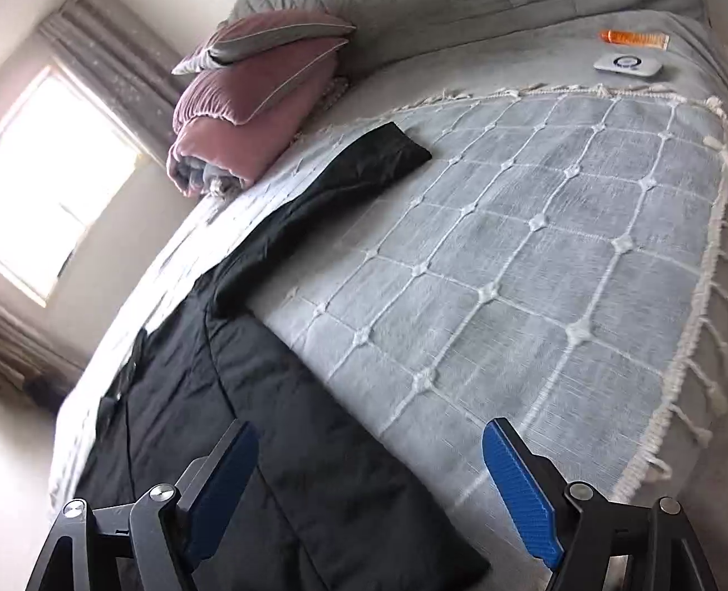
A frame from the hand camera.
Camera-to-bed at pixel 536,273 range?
20.3 cm
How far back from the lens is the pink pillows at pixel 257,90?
73.4 cm
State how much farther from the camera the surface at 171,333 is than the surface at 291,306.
17.8 cm
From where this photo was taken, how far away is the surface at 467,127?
38.4 cm
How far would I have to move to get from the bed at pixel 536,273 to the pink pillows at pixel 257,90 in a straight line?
83.1 cm
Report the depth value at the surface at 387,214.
34.1 cm
